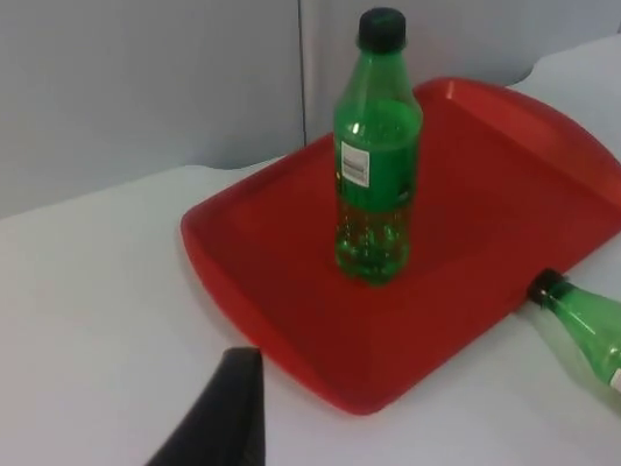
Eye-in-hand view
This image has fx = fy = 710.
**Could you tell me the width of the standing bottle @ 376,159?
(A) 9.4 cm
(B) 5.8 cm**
(B)

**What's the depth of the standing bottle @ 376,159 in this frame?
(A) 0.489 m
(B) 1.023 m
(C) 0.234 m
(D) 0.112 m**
(A)

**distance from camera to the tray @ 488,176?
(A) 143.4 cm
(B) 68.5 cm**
(B)

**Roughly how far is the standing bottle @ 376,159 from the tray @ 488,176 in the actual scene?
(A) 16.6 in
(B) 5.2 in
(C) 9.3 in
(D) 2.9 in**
(C)

